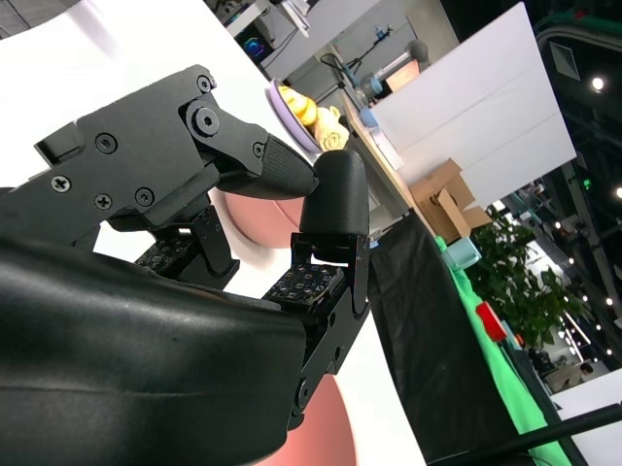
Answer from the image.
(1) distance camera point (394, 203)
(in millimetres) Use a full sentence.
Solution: Point (394, 203) is at a depth of 2081 mm.
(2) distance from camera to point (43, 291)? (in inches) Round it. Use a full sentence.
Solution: Seen from the camera, point (43, 291) lies at a depth of 2 in.
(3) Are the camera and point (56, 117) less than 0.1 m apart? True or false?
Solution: false
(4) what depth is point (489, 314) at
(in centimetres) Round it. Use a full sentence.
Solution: Point (489, 314) lies at roughly 92 cm from the camera.
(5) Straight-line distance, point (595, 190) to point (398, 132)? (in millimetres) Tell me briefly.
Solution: Straight-line distance, point (595, 190) to point (398, 132): 3245 mm.
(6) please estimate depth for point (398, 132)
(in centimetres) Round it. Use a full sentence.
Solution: The estimated depth of point (398, 132) from the camera is 218 cm.
